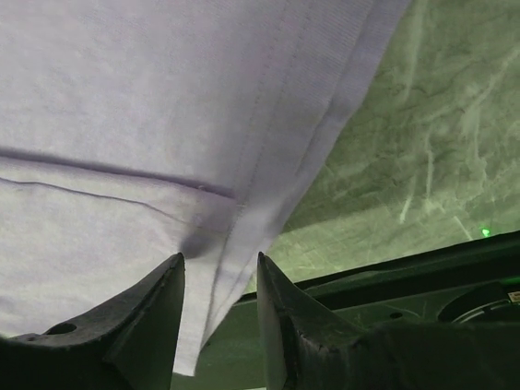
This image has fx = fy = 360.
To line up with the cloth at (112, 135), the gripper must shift left.
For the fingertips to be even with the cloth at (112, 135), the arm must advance two centimetres.
